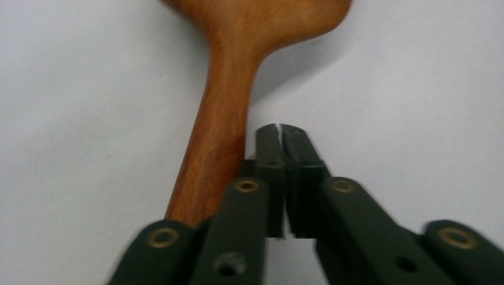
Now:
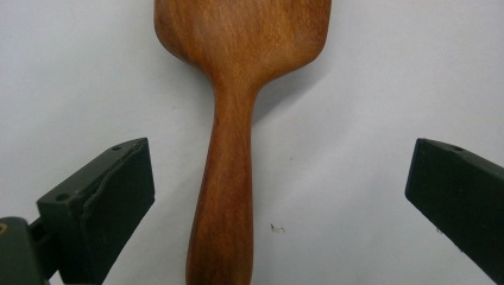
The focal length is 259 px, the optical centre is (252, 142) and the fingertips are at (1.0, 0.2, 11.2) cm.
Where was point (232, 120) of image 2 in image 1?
[227, 88]
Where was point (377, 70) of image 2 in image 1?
[403, 56]
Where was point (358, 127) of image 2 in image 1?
[376, 118]
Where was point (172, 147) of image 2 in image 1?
[155, 121]
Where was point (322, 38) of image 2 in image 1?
[349, 1]
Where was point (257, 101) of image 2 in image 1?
[260, 71]
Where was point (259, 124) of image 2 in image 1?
[260, 103]
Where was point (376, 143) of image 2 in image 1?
[395, 138]
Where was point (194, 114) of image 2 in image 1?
[185, 85]
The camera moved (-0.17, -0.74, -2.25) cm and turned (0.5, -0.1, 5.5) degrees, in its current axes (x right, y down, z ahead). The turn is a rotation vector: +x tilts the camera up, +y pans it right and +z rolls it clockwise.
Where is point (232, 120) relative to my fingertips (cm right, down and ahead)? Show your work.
In image 1: (227, 88)
Lens distortion: small
With the camera's turn undone = (227, 88) rotated by (-0.5, 0.1, -5.5) degrees = (223, 93)
Parallax in y = 93 - 120 = -27 px
Pixels from centre = 93 - 142 = -49 px
Depth = (focal length × move down - pixels from centre × move ahead) / parallax = (259 × (-0.74) - (-49) × (-2.25)) / (-27) = (-191.66 - 110.25) / (-27) = -301.91 / (-27) = 11.2 cm
Right of the camera = (x - centre x) × depth / focal length = (232 - 252) × 11.2 / 259 = -0.9 cm
Down from the camera = (y - centre y) × depth / focal length = (120 - 142) × 11.2 / 259 = -1.0 cm
Offset = (right, down, depth) - fingertips = (-0.9, -1.0, 11.2) - (1.0, 0.2, 11.2) = (-1.9, -1.2, 0.0) cm
Between the fingers? maybe
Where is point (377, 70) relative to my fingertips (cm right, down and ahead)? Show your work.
In image 1: (403, 56)
Lens distortion: small
With the camera's turn undone = (403, 56) rotated by (-0.5, 0.1, -5.5) degrees = (394, 44)
Parallax in y = 44 - 70 = -26 px
Pixels from centre = 44 - 142 = -98 px
Depth = (focal length × move down - pixels from centre × move ahead) / parallax = (259 × (-0.74) - (-98) × (-2.25)) / (-26) = (-191.66 - 220.5) / (-26) = -412.16 / (-26) = 15.9 cm
Right of the camera = (x - centre x) × depth / focal length = (377 - 252) × 15.9 / 259 = 7.7 cm
Down from the camera = (y - centre y) × depth / focal length = (70 - 142) × 15.9 / 259 = -4.4 cm
Offset = (right, down, depth) - fingertips = (7.7, -4.4, 15.9) - (1.0, 0.2, 11.2) = (6.7, -4.6, 4.7) cm
Between the fingers? no
